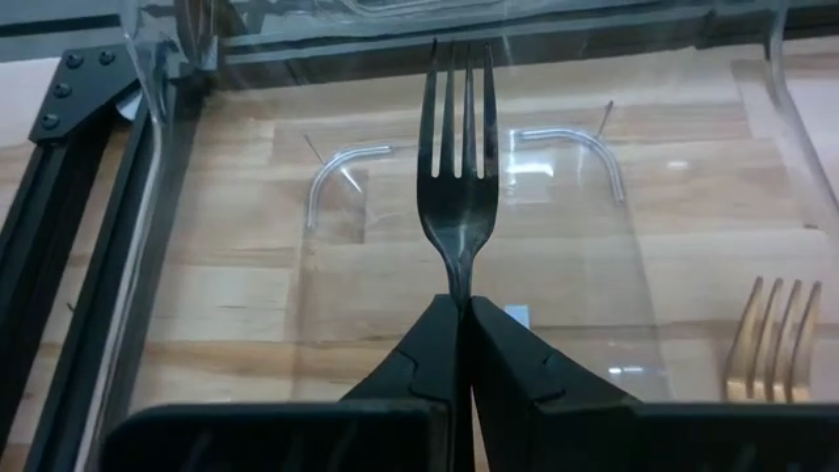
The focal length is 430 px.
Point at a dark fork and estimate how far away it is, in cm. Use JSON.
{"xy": [455, 198], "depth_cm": 11.2}
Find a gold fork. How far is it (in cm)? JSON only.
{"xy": [767, 366], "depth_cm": 15.3}
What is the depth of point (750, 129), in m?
0.189
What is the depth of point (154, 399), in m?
0.183
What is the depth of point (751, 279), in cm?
16.7
